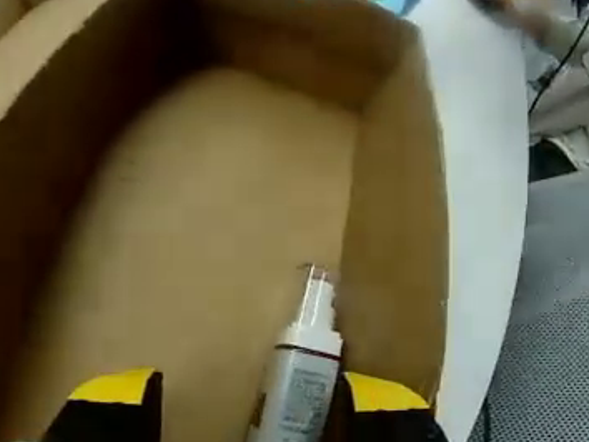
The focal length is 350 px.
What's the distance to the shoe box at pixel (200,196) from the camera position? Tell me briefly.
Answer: Approximately 18.1 centimeters.
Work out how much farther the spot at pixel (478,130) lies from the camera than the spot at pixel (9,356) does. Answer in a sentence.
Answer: It's 20.2 centimeters farther away.
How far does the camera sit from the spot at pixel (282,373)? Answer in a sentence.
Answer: I'd estimate 13.6 centimeters.
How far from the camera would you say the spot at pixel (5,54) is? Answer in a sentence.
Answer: It's roughly 12.1 centimeters from the lens.
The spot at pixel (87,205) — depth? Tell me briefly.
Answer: Maybe 15.7 centimeters.
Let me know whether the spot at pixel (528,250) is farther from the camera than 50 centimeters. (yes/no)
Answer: No.
